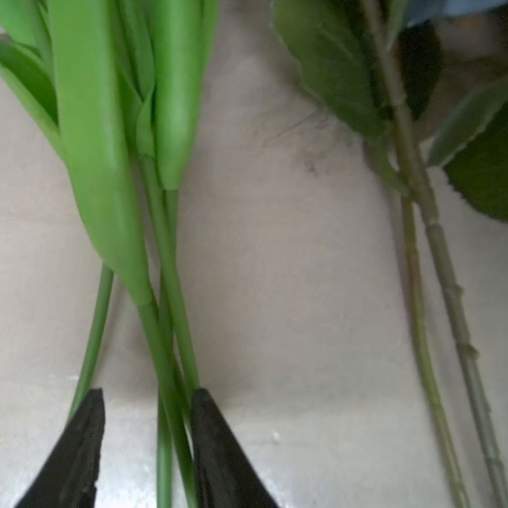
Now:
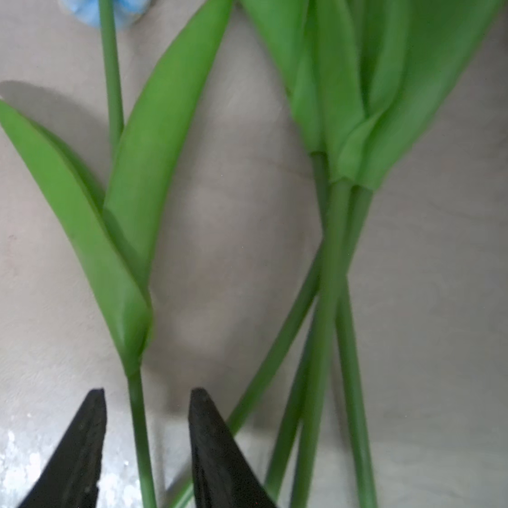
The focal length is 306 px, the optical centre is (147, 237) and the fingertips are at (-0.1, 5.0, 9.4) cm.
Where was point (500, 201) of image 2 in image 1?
[264, 181]
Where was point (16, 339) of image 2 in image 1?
out of view
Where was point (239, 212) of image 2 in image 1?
[60, 235]
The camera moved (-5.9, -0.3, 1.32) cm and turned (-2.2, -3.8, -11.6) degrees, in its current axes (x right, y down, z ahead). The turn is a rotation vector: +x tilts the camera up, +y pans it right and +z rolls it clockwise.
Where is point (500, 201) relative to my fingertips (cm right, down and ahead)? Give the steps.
In image 1: (264, 181)
Lens distortion: small
With the camera's turn undone = (264, 181) rotated by (2.2, 3.8, 11.6) degrees = (299, 195)
Disparity in x = 299 - 500 = -201 px
Pixels from centre = 299 - 147 = 152 px
Depth = (focal length · move right - pixels from centre · move ahead) / disparity = (306 · (-5.9) - 152 · 1.32) / (-201) = (-1805.4 - 200.64) / (-201) = -2006.04 / (-201) = 10.0 cm
Right of the camera = (x - centre x) · depth / focal length = (500 - 147) · 10.0 / 306 = 11.5 cm
Down from the camera = (y - centre y) · depth / focal length = (201 - 237) · 10.0 / 306 = -1.2 cm
Offset = (right, down, depth) - fingertips = (11.5, -1.2, 10.0) - (-0.1, 5.0, 9.4) = (11.6, -6.2, 0.6) cm
Would the fingertips close on that exact spot? no
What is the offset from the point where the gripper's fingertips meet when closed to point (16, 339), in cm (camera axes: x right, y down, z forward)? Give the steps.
In image 1: out of view, so can't triangulate
Estimated depth ≈ 12.2 cm
Right of the camera ≈ -5.2 cm
Down from the camera ≈ 3.8 cm
Offset = (right, down, depth) - fingertips = (-5.2, 3.8, 12.2) - (-0.1, 5.0, 9.4) = (-5.1, -1.2, 2.8) cm
Would the fingertips close on that exact spot? no
